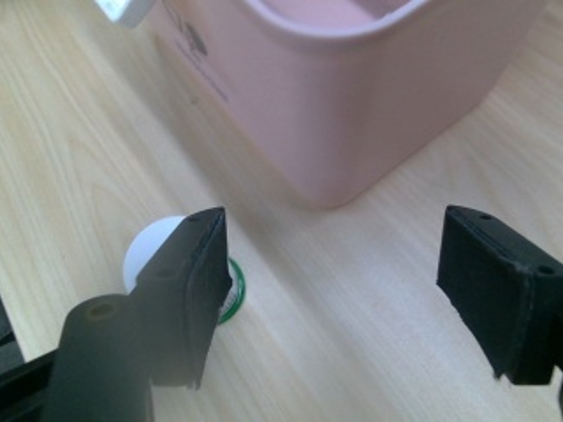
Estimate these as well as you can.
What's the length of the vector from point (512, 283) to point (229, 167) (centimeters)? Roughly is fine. My estimate is 18 cm.
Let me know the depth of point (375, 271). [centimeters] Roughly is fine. Around 20 cm.
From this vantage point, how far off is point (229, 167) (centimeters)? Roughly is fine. Point (229, 167) sits about 23 cm away.
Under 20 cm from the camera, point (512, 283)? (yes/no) Yes
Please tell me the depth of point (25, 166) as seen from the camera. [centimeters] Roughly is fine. I'd say 25 cm.
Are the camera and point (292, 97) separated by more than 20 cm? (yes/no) No
